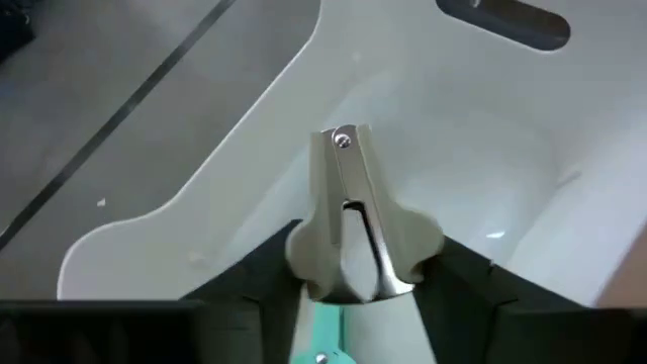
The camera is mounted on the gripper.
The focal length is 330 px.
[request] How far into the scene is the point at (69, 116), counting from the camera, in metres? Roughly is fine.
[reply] It's 1.56 metres away.
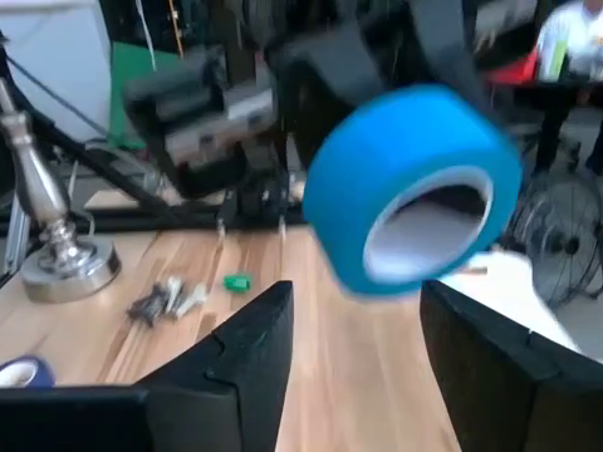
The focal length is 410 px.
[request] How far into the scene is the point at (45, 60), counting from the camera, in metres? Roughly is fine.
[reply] It's 3.14 metres away.
